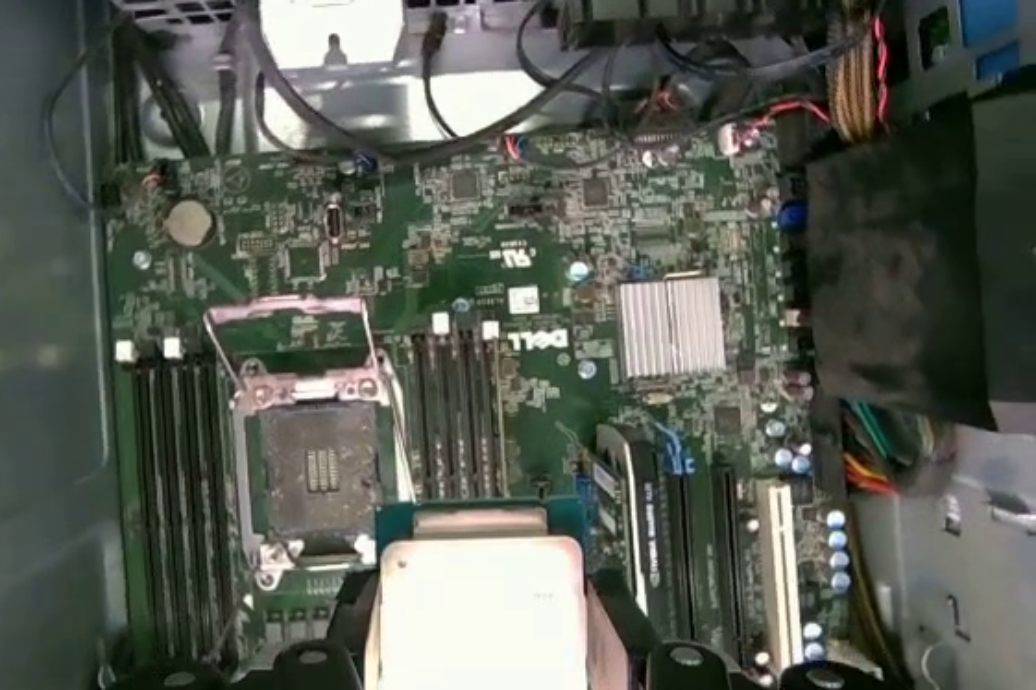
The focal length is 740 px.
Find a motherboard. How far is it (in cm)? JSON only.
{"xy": [348, 338], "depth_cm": 32.9}
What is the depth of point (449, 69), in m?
0.34
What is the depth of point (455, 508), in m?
0.16
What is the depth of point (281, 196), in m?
0.33
